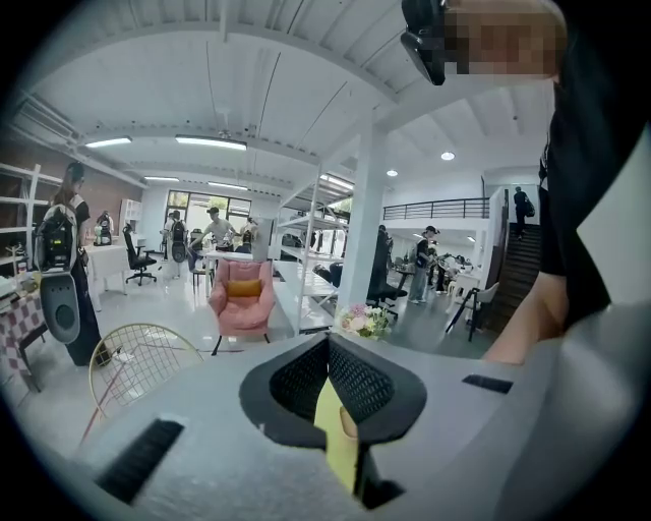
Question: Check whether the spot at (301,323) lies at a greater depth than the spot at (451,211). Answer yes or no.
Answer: No.

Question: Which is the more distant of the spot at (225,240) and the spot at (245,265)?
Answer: spot at (225,240)

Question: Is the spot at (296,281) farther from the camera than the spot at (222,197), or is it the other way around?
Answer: spot at (222,197)

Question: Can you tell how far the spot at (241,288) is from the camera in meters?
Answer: 1.59

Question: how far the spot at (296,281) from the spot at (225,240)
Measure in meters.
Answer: 1.93

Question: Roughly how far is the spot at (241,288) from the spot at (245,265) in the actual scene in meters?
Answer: 0.32

